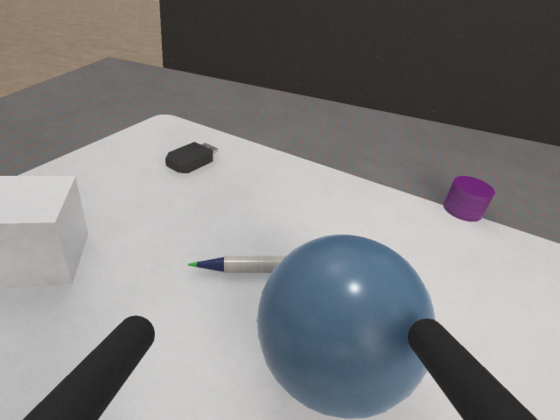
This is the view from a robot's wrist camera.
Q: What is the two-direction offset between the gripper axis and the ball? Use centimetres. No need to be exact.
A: right by 2 centimetres, up by 0 centimetres
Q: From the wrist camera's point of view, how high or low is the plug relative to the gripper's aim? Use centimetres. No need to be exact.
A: up by 6 centimetres
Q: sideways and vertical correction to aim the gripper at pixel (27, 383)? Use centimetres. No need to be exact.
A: left by 10 centimetres, down by 3 centimetres
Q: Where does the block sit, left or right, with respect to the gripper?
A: left
